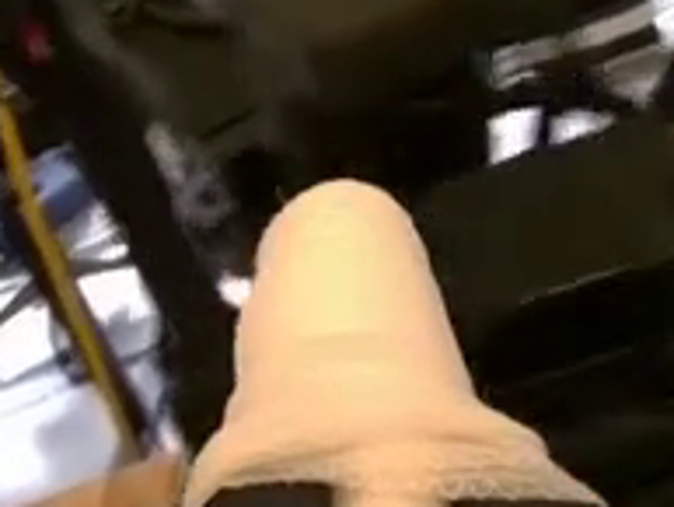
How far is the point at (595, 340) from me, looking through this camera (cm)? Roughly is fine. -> 23 cm
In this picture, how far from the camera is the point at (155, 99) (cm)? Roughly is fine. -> 39 cm
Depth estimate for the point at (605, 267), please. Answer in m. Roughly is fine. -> 0.22 m
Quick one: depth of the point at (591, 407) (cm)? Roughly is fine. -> 25 cm
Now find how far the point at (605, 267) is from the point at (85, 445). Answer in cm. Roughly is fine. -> 251 cm
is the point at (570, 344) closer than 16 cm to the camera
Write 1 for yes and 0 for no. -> 0
